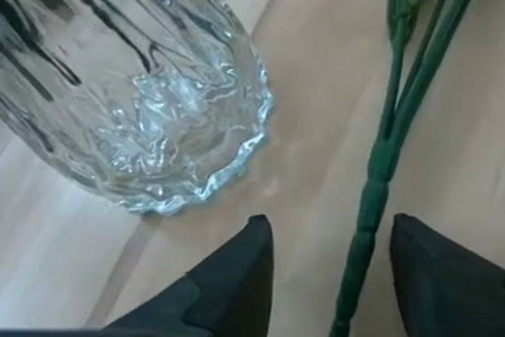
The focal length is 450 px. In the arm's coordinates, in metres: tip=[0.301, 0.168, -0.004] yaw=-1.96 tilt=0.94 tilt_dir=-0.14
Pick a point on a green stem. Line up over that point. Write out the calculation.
Green stem: at (379, 168)
Where the gripper would land: (341, 246)
Error right in the picture: about 0.012 m
Error up in the picture: about 0.020 m
Picture right, in the arm's axes = (cos(yaw), sin(yaw)) = (cos(-1.96), sin(-1.96)) = (-0.379, -0.925)
Picture up, in the arm's axes = (-sin(yaw), cos(yaw)) = (0.925, -0.379)
Move = error right * picture right + error up * picture up = 0.012 * (-0.379, -0.925) + 0.020 * (0.925, -0.379) = (0.014, -0.019) m
Goal = tip + move = (0.301, 0.168) + (0.014, -0.019) = (0.315, 0.149) m
Length of the move = sqrt(0.014^2 + (-0.019)^2) = 0.024 m
Lined up to begin with (within 0.02 m)? 0.024 >= 0.02, so no
